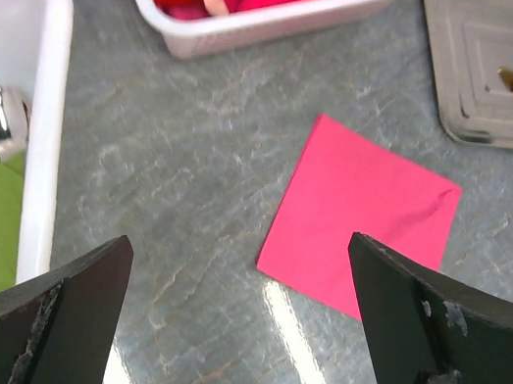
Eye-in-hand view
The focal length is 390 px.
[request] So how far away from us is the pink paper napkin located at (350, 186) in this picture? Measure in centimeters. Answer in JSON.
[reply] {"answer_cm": 44.2}
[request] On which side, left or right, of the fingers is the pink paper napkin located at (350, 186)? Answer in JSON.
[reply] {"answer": "right"}
